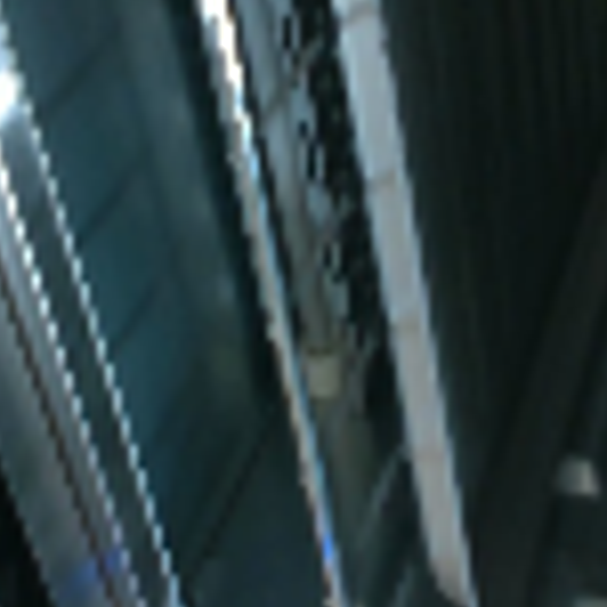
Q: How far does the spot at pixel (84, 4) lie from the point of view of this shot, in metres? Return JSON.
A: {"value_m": 0.25}
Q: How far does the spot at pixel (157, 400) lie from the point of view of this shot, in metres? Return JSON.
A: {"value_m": 0.27}
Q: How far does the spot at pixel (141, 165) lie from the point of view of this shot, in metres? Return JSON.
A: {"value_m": 0.27}
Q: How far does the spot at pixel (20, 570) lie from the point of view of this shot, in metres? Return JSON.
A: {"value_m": 0.23}
